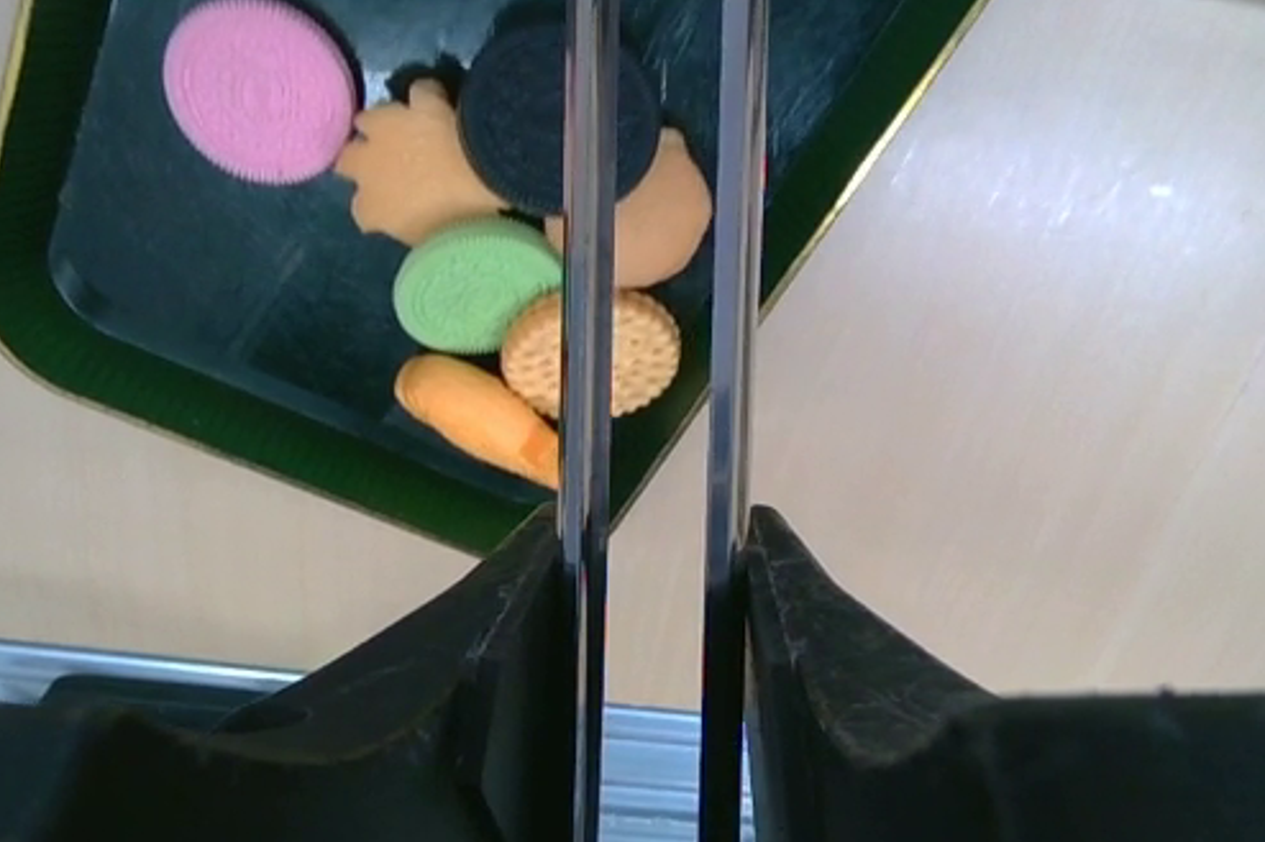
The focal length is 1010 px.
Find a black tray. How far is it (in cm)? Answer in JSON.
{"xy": [206, 305], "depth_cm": 27.9}
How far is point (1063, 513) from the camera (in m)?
0.338
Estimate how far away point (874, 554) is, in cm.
34.4
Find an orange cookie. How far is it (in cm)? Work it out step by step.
Pixel: (416, 180)
Opposite edges: (374, 108), (437, 225)
Span in the image = √((437 − 374)² + (225 − 108)²) = 133 px
Real span ≈ 3.1 cm
Distance = focal length × real span / span in the image = 1010 × 3.1 / 133 = 23.5 cm
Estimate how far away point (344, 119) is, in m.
0.241
